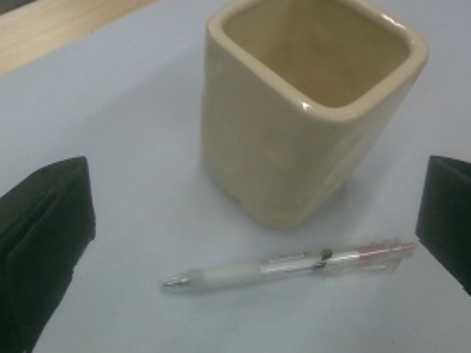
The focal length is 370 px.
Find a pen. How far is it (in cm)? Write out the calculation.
Location: (377, 256)
Opposite edges: (161, 285), (411, 252)
Size in the image = sqrt((411 - 161)^2 + (285 - 252)^2) = 252 px
Real size ≈ 14.8 cm
Depth = focal length * real size / size in the image = 370 * 14.8 / 252 = 21.7 cm
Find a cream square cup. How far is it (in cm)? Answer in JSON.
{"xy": [314, 59], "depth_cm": 21.6}
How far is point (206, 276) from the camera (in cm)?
20.0
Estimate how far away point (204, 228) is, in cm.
22.0
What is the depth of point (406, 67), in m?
0.156
